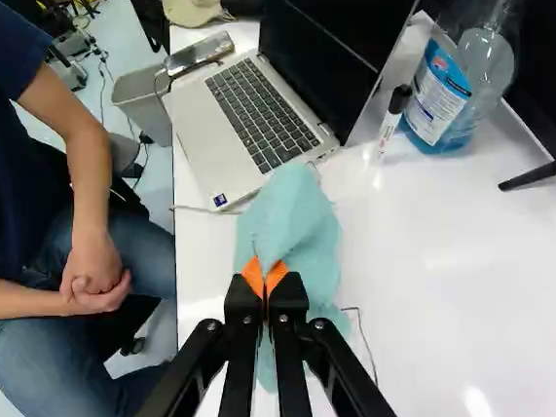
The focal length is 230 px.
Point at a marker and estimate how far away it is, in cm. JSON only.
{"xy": [402, 94], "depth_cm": 23.6}
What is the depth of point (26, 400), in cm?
43.7
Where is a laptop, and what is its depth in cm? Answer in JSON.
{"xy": [285, 101], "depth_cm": 40.1}
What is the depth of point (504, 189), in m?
0.289
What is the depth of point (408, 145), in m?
0.340
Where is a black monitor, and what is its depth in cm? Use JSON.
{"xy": [330, 35], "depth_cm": 30.9}
